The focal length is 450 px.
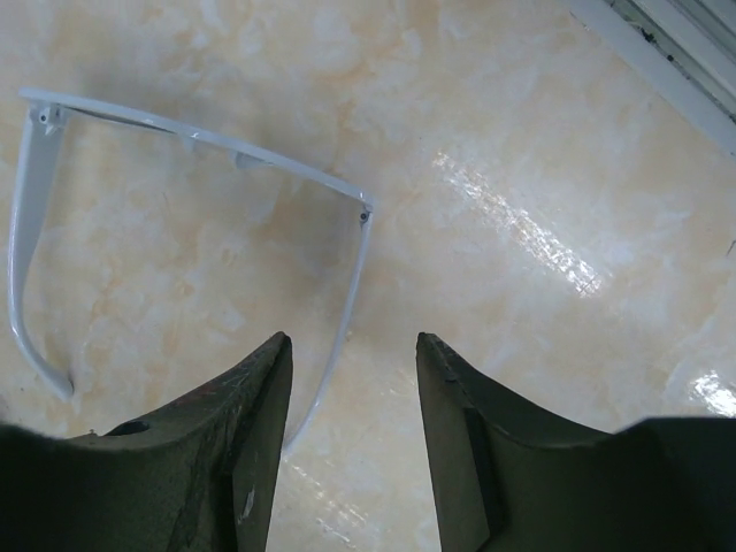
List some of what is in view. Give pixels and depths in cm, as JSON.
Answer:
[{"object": "metal rail", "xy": [677, 46], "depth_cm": 19.2}]

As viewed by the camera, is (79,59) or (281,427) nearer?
(281,427)

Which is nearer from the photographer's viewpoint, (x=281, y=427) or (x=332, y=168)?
(x=281, y=427)

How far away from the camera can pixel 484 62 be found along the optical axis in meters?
0.198

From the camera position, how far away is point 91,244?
8.77 inches

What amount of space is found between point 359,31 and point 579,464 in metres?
0.202

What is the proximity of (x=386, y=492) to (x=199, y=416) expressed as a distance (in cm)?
18.5

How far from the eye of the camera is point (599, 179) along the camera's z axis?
203mm

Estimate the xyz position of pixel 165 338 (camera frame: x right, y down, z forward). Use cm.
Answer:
(-10.4, 3.0, 22.9)

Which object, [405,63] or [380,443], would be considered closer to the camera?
[405,63]

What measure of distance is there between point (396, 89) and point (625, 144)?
106 mm

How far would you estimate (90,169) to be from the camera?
216 mm

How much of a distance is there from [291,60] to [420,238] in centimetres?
10.0

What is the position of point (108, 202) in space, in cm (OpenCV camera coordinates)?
(-12.7, -3.8, 21.9)

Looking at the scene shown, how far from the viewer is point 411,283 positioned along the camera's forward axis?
217mm

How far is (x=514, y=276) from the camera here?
0.699 feet

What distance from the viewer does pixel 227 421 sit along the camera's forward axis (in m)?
0.079

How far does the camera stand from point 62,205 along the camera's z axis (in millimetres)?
220
